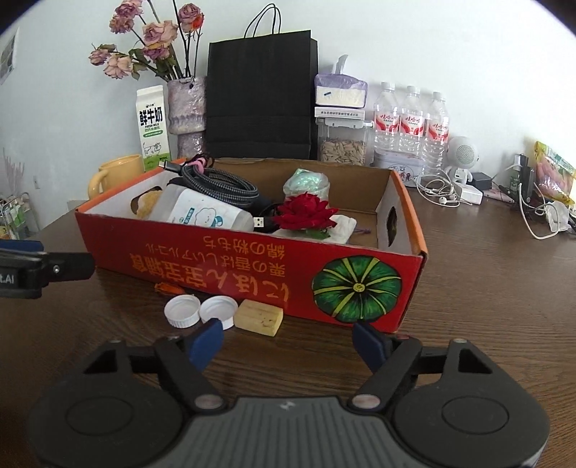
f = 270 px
Query: distance camera the spot at pixel x=176, y=391
Reply in plain English.
Result: Around 6 cm.
Query: What's the depth to the spot at pixel x=184, y=103? Reply in plain English.
Result: Its depth is about 54 cm.
Query: Tell me the depth offset from the tan block at pixel x=257, y=318 to the spot at pixel x=466, y=179. Reply in plain English.
Result: 35 cm behind.
